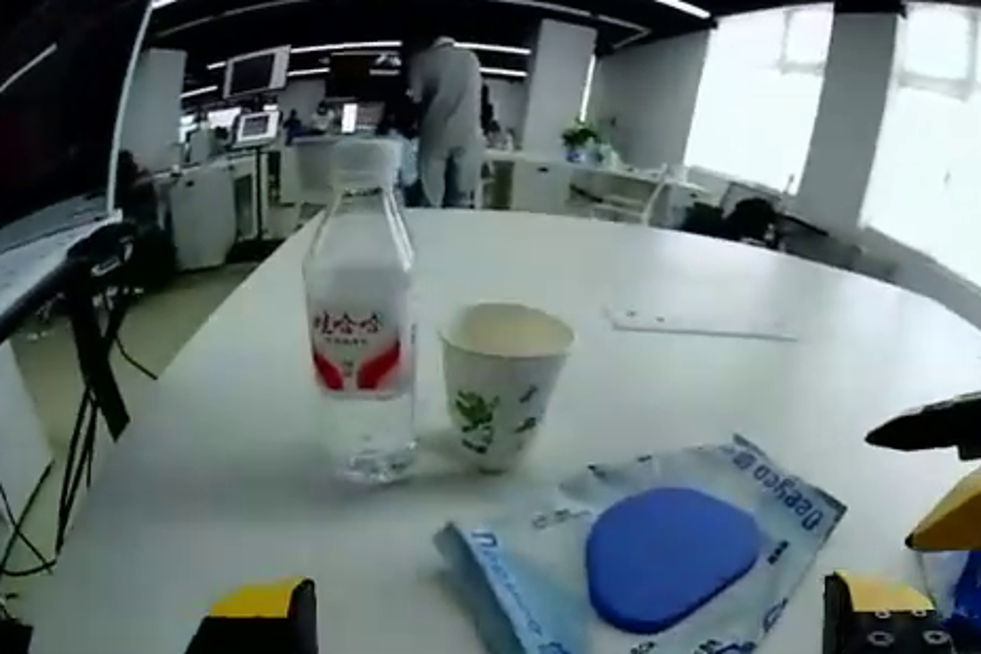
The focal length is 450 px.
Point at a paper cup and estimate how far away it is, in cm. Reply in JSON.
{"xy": [486, 393], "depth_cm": 22.5}
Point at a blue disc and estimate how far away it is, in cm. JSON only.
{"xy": [669, 549], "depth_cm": 21.4}
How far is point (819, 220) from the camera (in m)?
2.58
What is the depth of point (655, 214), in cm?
286.3
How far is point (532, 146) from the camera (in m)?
4.97
